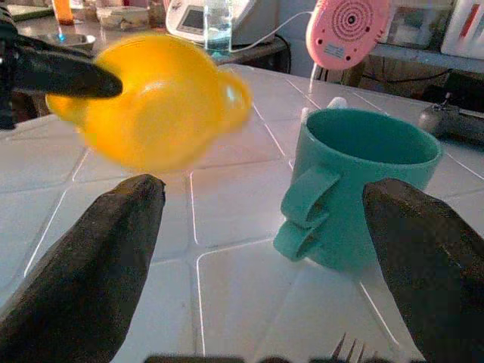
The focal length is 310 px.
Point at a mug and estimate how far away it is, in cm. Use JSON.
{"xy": [330, 159], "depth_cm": 15.3}
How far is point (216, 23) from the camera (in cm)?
71.5
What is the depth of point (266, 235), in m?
0.228
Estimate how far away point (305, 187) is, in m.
0.152
